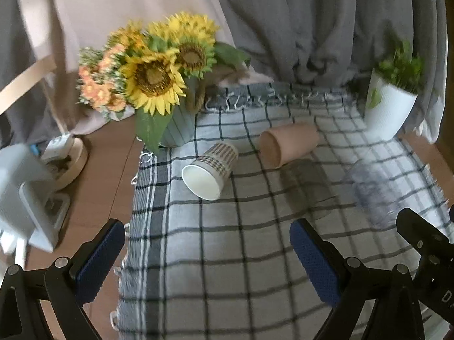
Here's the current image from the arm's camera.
Which direction, right or left as seen in the image, should the pink cup at (x=290, y=144) be nudged to get it farther from the patterned paper cup at (x=211, y=170)?
[A] right
[B] left
[A] right

Once the picture is given a quarter turn to the right, is the patterned paper cup at (x=211, y=170) positioned lower or higher than the pink cup at (x=290, y=144)?
[A] higher
[B] lower
[A] higher

